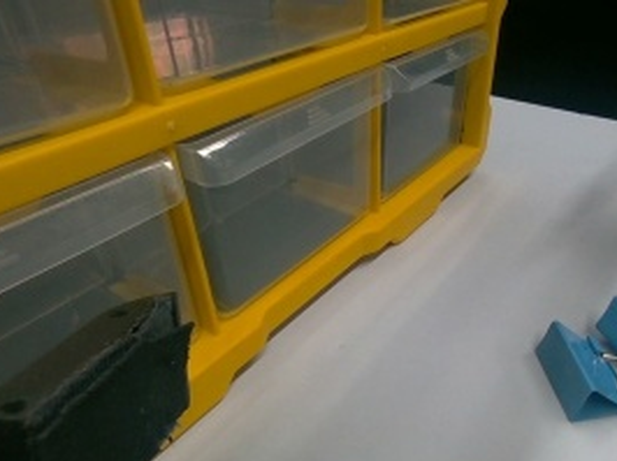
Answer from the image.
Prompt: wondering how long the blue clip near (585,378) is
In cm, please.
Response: 4.2 cm

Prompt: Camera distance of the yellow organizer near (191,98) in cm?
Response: 15.9 cm

